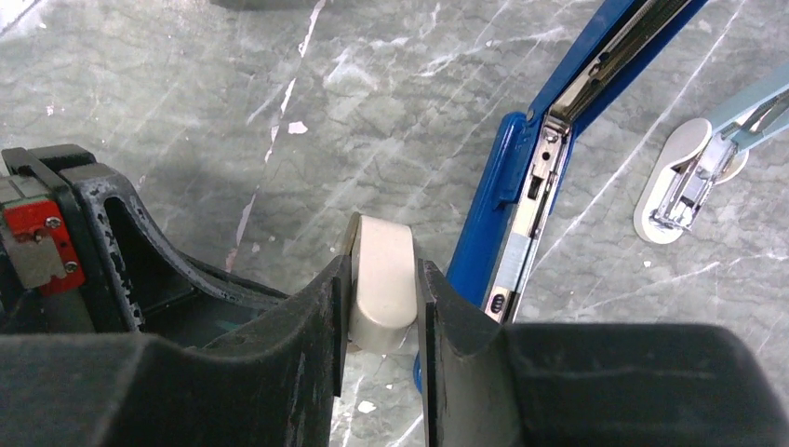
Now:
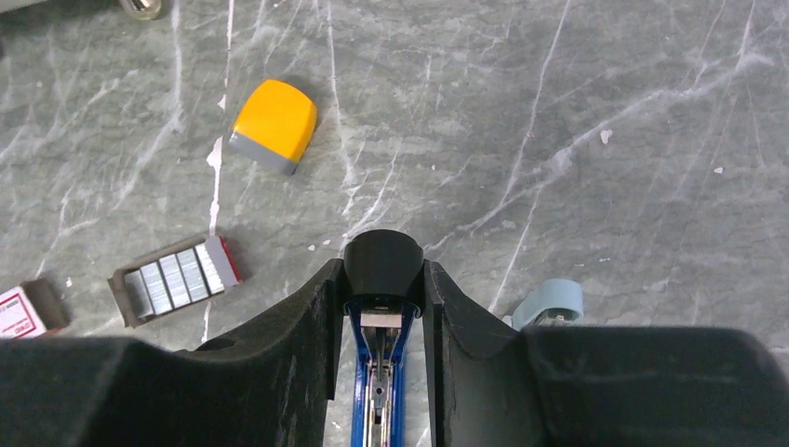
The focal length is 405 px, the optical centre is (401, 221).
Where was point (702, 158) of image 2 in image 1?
out of view
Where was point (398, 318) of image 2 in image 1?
moved
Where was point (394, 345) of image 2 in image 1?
moved
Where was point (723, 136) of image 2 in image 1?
out of view
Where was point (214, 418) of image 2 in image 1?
on the gripper
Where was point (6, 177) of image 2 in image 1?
out of view
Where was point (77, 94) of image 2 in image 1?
out of view
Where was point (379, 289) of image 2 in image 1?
moved
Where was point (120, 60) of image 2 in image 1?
out of view
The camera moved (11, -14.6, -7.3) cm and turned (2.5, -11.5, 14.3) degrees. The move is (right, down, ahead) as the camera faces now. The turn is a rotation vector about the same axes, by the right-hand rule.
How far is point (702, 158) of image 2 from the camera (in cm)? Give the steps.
Match in image 1: out of view, so can't triangulate
Depth by eye ≈ 26.3 cm
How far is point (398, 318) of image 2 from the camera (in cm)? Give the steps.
Match in image 1: it moved, so can't triangulate
Depth by eye ≈ 13.5 cm
